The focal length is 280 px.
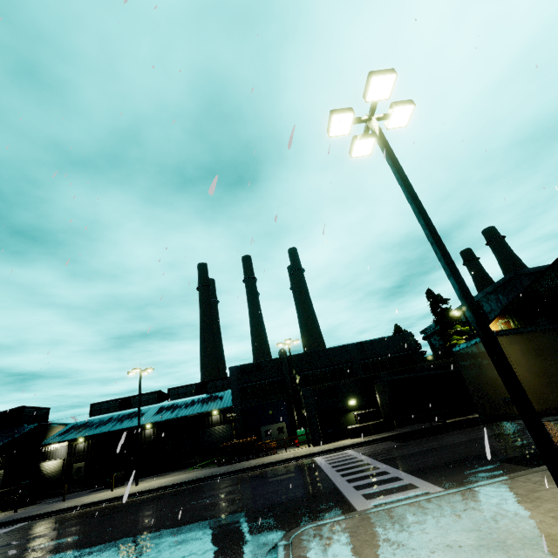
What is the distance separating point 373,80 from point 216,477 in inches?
985

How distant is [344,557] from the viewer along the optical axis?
5.48 m

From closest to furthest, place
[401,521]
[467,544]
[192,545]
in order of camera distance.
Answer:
[467,544], [401,521], [192,545]

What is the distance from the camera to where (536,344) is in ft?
32.6

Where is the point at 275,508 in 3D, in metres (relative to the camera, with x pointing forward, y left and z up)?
(10.52, 0.15, -8.66)

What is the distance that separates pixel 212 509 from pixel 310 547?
27.2 ft

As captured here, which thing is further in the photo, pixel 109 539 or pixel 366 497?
pixel 109 539

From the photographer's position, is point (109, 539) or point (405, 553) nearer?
point (405, 553)

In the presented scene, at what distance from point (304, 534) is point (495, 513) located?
4306 mm

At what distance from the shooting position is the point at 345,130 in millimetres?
8188

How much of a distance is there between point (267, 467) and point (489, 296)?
47.5 metres

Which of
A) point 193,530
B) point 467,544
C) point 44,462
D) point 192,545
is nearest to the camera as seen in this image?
point 467,544

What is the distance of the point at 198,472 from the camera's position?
24.8 metres

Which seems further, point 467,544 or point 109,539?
point 109,539

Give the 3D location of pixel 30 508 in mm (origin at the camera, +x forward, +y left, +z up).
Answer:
(24078, 21407, -19827)

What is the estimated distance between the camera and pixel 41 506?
77.9ft

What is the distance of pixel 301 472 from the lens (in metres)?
16.5

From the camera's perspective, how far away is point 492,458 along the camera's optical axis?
11.1 m

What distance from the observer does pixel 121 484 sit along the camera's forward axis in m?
28.4

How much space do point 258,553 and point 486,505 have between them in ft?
18.5

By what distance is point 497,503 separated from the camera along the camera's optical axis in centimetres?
640

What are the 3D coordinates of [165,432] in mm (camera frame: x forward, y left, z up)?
(39562, 16134, -21821)

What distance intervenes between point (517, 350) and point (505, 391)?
153 cm
